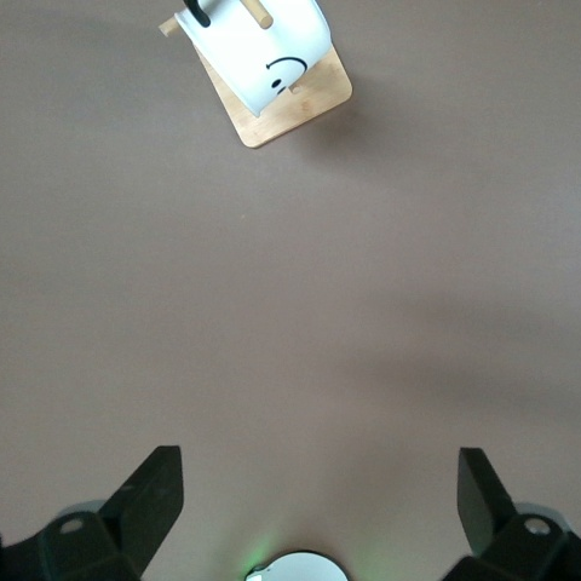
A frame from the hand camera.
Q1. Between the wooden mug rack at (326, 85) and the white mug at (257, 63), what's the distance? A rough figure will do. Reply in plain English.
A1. Going straight from the wooden mug rack at (326, 85) to the white mug at (257, 63) covers 11 in.

